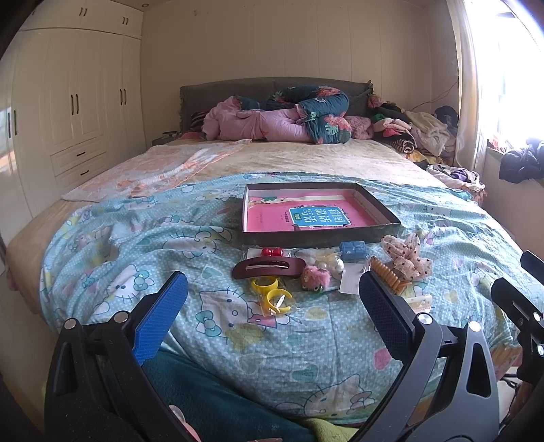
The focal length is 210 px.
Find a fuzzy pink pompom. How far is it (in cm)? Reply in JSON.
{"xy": [314, 275], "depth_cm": 26.5}
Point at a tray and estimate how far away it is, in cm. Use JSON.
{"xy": [319, 234], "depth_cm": 33.8}
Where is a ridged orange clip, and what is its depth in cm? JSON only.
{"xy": [388, 275], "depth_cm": 27.0}
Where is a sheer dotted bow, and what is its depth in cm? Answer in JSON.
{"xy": [406, 260], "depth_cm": 27.4}
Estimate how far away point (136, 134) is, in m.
2.275
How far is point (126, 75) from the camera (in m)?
1.736
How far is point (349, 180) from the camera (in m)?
0.665
